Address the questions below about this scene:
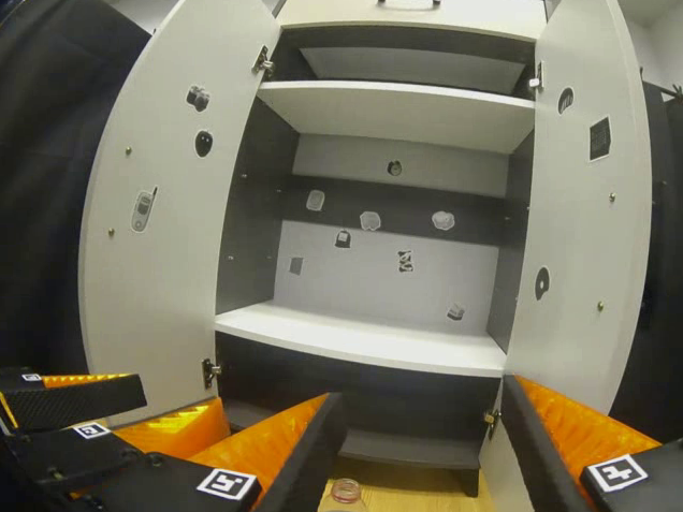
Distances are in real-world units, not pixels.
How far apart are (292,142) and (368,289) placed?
43.6 cm

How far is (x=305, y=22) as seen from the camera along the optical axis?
51.6 cm

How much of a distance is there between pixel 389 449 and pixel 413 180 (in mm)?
649

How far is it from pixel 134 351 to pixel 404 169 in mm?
690

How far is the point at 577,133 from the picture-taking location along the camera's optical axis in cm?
28.2

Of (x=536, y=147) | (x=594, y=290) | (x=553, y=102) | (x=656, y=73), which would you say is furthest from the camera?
(x=656, y=73)

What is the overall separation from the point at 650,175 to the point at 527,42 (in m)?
0.468

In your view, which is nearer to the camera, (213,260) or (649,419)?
(213,260)

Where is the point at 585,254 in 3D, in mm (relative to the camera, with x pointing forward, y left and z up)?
(256, -221, -1)

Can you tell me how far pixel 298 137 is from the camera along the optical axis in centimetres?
80.3

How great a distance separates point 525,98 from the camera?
0.512 m

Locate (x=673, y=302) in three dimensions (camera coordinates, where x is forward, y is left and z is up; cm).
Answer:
(70.2, -104.2, -18.9)

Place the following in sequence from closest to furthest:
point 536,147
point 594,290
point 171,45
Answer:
point 594,290, point 171,45, point 536,147

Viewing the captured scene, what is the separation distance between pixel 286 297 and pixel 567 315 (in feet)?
2.172

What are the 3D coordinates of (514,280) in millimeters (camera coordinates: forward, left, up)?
(528, -292, -50)

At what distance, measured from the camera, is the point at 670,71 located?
2.889 feet

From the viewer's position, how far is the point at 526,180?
51.8cm

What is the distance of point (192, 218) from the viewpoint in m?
0.442

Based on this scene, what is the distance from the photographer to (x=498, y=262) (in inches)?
27.51

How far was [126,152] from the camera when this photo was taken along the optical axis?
29.6cm

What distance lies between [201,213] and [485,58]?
2.038ft

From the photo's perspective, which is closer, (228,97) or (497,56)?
(228,97)

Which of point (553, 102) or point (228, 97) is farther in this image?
point (228, 97)
